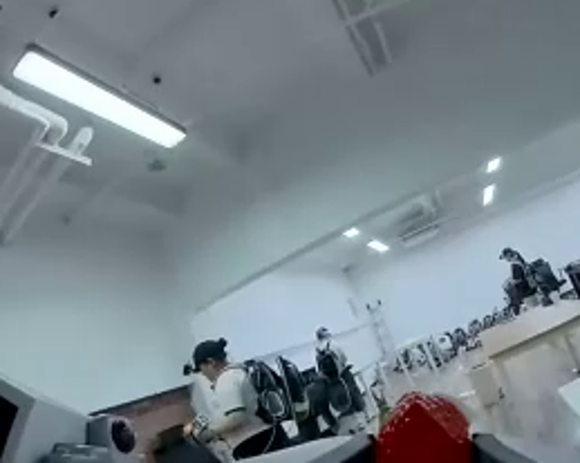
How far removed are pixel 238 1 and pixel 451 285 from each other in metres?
4.48

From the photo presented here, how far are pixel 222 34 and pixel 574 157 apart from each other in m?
5.07

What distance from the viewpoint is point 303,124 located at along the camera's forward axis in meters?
3.33

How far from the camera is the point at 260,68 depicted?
2821 mm

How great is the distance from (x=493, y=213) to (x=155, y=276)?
462.0 centimetres

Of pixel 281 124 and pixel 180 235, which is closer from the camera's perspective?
pixel 281 124

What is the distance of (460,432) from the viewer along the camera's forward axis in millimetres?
78

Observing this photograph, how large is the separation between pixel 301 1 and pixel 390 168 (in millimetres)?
1510

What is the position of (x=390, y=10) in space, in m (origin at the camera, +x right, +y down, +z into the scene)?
(0.714, -1.930, 2.596)

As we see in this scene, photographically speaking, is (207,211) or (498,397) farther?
(207,211)

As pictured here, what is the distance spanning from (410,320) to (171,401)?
353.7 cm

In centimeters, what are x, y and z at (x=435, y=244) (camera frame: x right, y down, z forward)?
(221.3, 18.1, 487.8)

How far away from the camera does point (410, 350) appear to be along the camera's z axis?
4.80m

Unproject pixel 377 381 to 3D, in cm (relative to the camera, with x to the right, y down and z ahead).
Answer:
(125.9, 237.9, 489.9)

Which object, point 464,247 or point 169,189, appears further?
point 464,247

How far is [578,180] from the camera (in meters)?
3.92

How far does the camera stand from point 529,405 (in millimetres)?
2086

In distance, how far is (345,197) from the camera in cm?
303.1

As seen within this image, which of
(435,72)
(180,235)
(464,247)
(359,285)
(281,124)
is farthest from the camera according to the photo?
(359,285)

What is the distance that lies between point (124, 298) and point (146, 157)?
1.43m

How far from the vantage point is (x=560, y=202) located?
4.02 metres

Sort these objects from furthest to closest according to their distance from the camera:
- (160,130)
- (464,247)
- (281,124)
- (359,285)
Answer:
(359,285) > (464,247) > (281,124) > (160,130)

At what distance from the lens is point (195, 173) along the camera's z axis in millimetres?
3724
